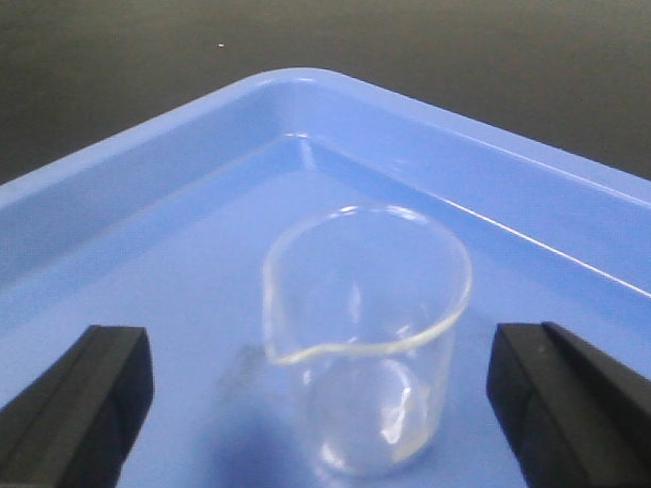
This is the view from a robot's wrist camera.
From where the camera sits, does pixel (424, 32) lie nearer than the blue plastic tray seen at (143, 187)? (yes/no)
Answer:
No.
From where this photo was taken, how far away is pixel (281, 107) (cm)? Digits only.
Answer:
27.2
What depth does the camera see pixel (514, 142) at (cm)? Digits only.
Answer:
21.3
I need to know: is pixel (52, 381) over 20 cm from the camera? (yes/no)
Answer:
No.
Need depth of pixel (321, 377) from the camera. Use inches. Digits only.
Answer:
6.9
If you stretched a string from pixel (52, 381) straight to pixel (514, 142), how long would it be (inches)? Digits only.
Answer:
7.3
